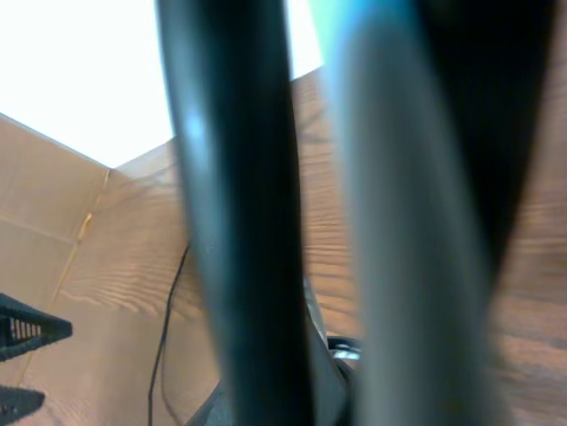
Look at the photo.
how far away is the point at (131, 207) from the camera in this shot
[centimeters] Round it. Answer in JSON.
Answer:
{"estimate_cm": 79}
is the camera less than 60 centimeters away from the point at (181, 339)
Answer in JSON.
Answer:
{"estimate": true}
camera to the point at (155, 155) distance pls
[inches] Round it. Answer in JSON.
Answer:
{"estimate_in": 32}
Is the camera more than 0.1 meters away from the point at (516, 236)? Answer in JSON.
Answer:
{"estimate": true}
